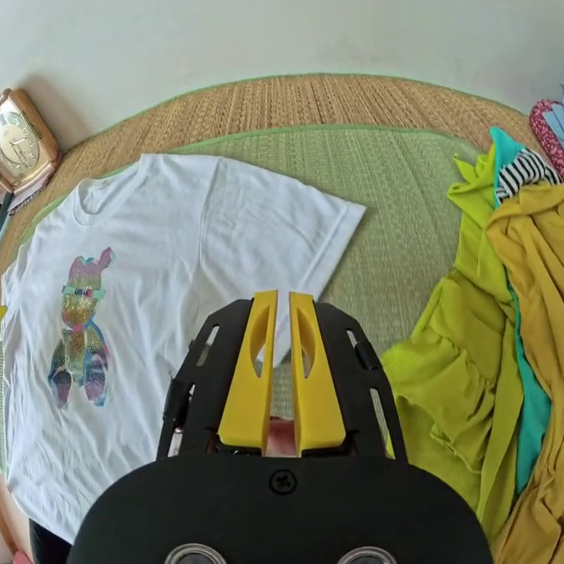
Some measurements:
Seen from the camera, the surface at (485,385) lies at a depth of 180 millimeters.
Looking through the camera, the surface at (91,224) is about 379 millimeters away.
The depth of the surface at (120,197) is 389 millimeters.
The depth of the surface at (123,404) is 234 millimeters.
